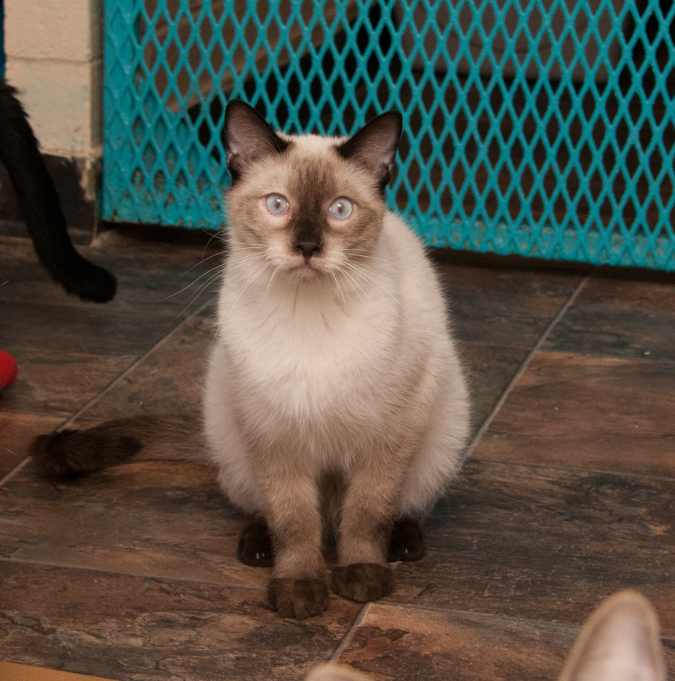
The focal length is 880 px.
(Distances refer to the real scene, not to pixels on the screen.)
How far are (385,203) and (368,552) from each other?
79 centimetres

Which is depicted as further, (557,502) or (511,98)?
(511,98)

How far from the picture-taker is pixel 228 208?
1.96 meters

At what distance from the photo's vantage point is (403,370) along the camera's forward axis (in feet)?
6.36

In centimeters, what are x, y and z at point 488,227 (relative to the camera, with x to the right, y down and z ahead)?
(68, -51, 397)

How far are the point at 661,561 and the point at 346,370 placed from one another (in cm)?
89

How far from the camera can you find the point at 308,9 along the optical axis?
594 centimetres

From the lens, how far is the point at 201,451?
245cm

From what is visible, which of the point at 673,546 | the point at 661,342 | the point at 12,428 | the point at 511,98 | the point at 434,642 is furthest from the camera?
the point at 511,98

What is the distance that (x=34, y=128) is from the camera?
4012 millimetres

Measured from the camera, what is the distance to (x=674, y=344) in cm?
332

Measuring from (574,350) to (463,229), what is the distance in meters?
0.96

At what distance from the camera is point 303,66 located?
6418mm

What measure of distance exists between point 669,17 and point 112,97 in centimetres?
243

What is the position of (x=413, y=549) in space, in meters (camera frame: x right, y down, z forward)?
(0.18, 0.50, 2.10)

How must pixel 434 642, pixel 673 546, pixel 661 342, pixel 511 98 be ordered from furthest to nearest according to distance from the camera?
pixel 511 98 > pixel 661 342 > pixel 673 546 > pixel 434 642

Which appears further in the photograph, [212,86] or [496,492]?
[212,86]

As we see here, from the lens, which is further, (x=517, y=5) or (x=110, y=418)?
(x=517, y=5)

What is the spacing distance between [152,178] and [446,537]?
252 cm

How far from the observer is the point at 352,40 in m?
3.97

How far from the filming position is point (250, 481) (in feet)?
6.97

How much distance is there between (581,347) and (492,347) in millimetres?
331

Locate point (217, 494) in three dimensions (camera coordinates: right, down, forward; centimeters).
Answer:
(-32, 41, 237)
